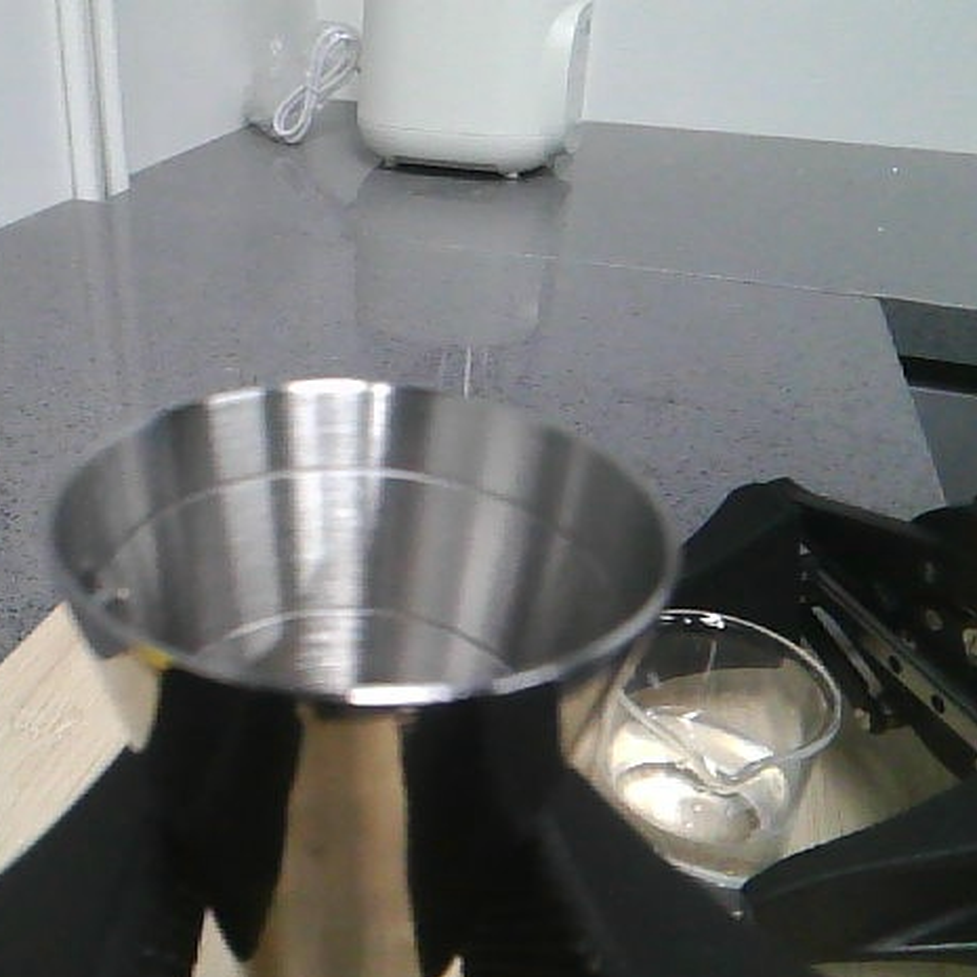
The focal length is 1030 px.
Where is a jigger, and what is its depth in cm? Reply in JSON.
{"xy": [343, 589], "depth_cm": 10.6}
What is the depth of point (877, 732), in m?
0.281
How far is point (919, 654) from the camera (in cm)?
26.3
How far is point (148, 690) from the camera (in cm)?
6.4
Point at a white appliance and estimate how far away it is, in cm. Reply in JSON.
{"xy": [469, 82], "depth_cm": 93.8}
